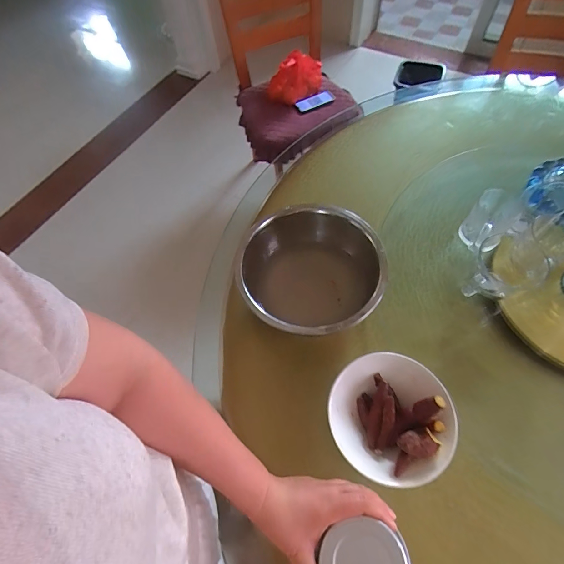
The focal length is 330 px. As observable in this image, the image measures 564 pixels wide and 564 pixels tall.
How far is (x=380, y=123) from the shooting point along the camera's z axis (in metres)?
0.87

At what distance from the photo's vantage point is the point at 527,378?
0.64 metres

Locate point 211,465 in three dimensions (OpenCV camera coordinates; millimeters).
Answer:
(-72, 188, 342)

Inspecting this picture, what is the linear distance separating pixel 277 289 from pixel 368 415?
291 mm

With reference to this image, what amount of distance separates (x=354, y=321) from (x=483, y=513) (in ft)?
1.08

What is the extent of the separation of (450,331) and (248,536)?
56.6 centimetres

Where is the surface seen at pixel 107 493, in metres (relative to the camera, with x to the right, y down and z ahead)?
(-0.107, 0.129, 0.203)

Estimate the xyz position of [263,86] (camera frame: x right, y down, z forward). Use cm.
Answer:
(-7.9, -83.9, 143.4)

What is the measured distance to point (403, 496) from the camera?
517 millimetres

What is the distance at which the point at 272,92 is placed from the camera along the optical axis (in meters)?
1.38

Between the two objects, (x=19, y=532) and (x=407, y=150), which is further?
(x=407, y=150)

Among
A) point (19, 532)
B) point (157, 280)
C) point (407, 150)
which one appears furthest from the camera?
point (157, 280)

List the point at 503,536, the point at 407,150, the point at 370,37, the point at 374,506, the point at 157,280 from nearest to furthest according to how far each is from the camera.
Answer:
the point at 374,506, the point at 503,536, the point at 407,150, the point at 157,280, the point at 370,37

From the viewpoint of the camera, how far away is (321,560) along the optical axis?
1.119ft

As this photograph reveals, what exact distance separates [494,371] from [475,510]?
0.889ft

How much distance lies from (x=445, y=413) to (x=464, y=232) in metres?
0.35

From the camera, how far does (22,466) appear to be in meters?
0.17

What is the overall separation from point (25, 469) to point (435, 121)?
3.337 ft

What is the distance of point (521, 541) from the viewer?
1.509ft

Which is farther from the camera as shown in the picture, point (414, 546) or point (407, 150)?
point (407, 150)

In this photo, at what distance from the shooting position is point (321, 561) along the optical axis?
1.117 feet

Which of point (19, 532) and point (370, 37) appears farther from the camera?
point (370, 37)

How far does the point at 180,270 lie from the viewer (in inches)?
78.82
